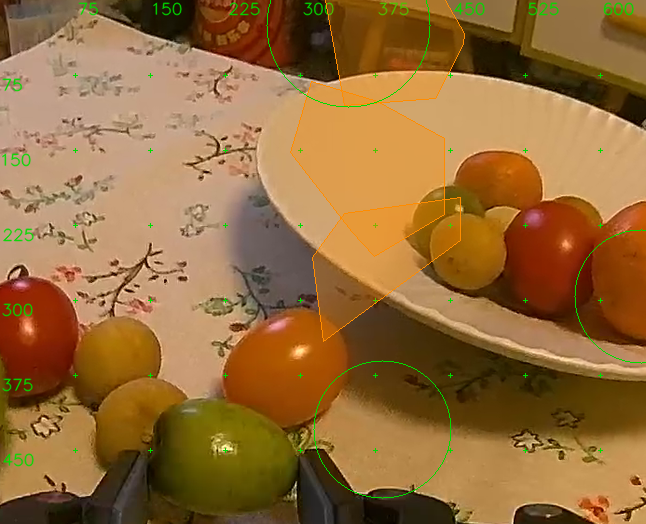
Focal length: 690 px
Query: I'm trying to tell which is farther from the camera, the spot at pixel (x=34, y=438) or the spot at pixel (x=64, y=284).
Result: The spot at pixel (x=64, y=284)
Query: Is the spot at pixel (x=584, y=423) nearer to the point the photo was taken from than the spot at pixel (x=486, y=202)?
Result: Yep
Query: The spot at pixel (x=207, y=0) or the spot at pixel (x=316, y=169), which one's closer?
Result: The spot at pixel (x=316, y=169)
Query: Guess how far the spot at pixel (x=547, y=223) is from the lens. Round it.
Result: Approximately 22 centimetres
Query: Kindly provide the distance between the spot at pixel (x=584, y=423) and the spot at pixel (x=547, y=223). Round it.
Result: Approximately 7 centimetres
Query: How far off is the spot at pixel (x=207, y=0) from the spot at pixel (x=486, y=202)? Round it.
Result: Approximately 124 centimetres
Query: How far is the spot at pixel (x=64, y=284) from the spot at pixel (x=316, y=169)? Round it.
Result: Approximately 10 centimetres
